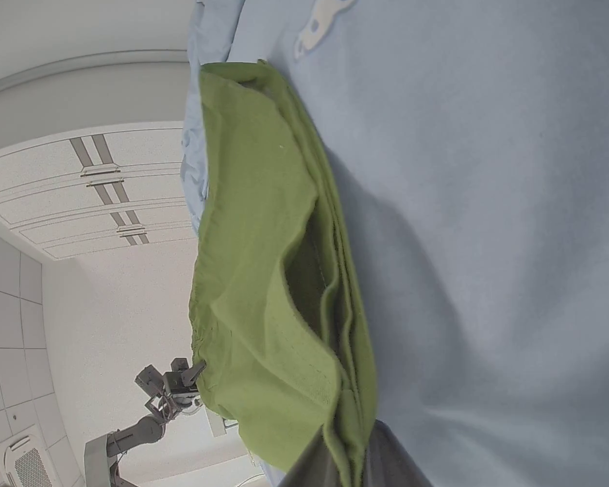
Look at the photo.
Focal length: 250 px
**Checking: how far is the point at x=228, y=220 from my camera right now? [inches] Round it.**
Approximately 9in.

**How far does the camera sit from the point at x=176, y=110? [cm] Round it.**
Approximately 119cm.

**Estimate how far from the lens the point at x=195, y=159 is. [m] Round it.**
Around 0.73m.

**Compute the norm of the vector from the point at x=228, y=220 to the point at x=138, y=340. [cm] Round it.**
approx 382cm

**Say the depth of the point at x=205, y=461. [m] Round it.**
It's roughly 2.70m from the lens.

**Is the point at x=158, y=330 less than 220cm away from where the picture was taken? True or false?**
false

